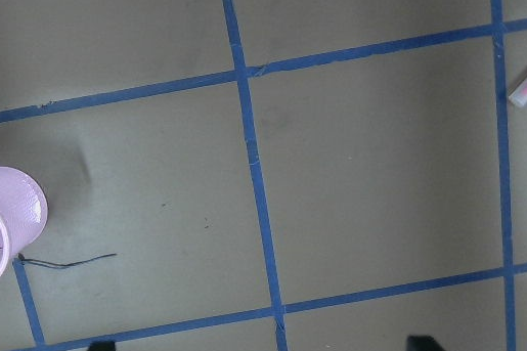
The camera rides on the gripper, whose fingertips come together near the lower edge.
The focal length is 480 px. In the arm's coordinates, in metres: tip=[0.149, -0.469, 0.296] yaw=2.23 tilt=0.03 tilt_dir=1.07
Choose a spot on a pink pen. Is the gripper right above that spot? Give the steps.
Pink pen: pixel (526, 93)
Spot straight below the gripper: (231, 193)
Gap right in the image ≈ 0.274 m
Gap up in the image ≈ 0.090 m
Image right, in the arm's axes = (cos(yaw), sin(yaw)) = (cos(2.23), sin(2.23)) = (-0.612, 0.790)
Image up, in the arm's axes = (-sin(yaw), cos(yaw)) = (-0.790, -0.612)
Move = gap right × image right + gap up × image up = 0.274 × (-0.612, 0.790) + 0.090 × (-0.790, -0.612) = (-0.239, 0.161) m
Target = tip + move = (0.149, -0.469) + (-0.239, 0.161) = (-0.090, -0.308) m
Distance to move = √((-0.239)² + 0.161²) = 0.288 m
Lined up (within 0.02 m)? 0.288 ≥ 0.02, so no
